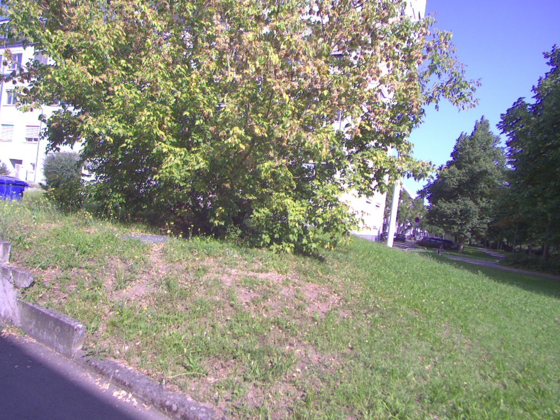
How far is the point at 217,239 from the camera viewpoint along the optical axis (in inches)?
263

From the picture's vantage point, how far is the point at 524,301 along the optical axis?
279 inches

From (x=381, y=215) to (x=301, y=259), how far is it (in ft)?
62.0

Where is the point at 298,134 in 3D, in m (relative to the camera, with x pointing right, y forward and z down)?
(0.22, 4.48, -0.93)

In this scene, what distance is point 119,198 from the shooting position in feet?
20.7

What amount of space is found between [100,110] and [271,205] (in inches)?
126

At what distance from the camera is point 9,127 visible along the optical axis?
29559 millimetres

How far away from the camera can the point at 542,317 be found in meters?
6.07

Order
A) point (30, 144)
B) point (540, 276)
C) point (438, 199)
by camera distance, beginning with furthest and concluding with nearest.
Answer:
point (438, 199)
point (30, 144)
point (540, 276)

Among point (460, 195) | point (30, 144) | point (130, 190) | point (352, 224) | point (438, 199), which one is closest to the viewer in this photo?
point (352, 224)

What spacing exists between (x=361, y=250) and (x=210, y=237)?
15.1ft

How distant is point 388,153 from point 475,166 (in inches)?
1165

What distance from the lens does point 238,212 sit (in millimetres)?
7407

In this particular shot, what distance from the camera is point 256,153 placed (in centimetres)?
538

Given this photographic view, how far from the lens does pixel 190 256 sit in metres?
4.89

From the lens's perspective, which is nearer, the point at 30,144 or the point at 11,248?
the point at 11,248

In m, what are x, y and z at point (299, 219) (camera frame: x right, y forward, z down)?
(0.35, 6.30, 0.18)

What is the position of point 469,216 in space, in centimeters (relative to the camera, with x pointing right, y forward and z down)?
(1775, 3348, 58)

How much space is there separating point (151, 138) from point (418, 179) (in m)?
4.88

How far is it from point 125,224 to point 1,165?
101 feet

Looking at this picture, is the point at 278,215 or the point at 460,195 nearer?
the point at 278,215

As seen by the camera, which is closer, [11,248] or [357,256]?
[11,248]

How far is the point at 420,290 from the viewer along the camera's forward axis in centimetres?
574
